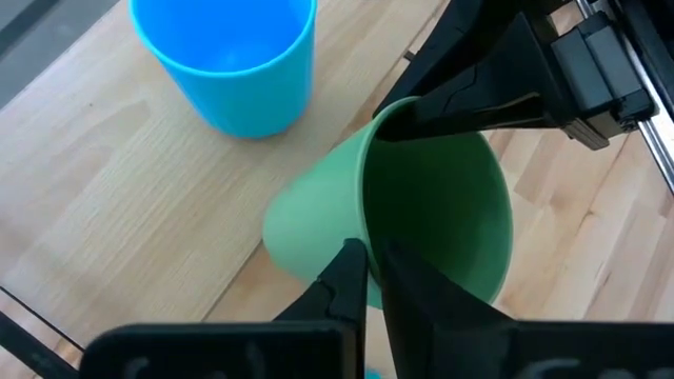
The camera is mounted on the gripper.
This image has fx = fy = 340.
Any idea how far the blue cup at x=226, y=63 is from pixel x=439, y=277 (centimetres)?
22.9 cm
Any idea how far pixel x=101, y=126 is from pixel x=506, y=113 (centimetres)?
25.8 cm
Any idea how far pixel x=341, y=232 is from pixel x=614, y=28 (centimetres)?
10.3 cm
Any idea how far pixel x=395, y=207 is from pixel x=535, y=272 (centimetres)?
29.2 cm
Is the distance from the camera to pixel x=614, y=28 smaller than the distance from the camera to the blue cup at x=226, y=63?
Yes
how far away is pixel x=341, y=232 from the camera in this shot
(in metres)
0.122 m
